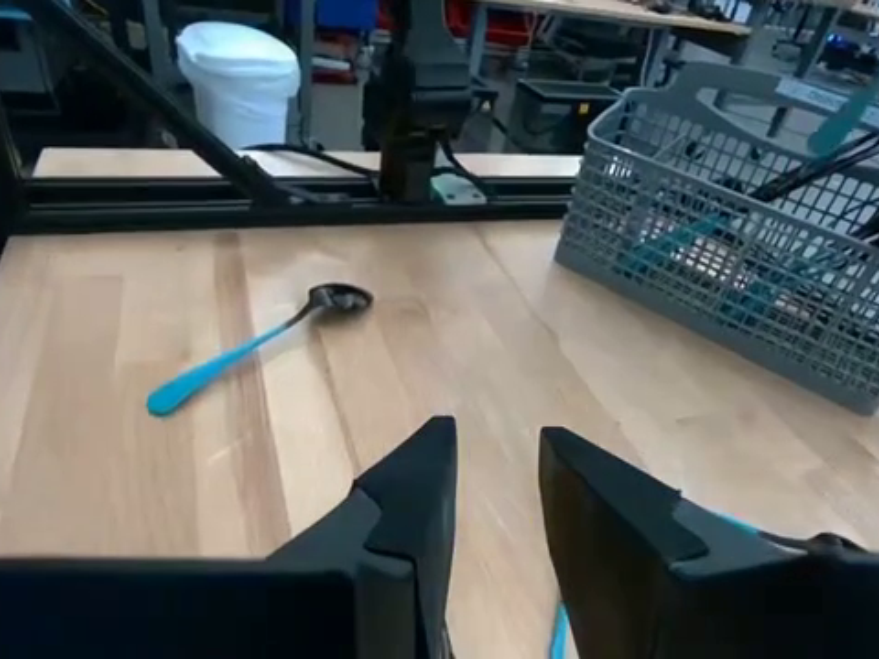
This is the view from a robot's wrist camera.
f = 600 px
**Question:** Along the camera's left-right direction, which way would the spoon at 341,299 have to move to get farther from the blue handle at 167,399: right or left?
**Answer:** right

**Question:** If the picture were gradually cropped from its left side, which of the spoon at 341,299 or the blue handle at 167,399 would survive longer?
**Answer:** the spoon

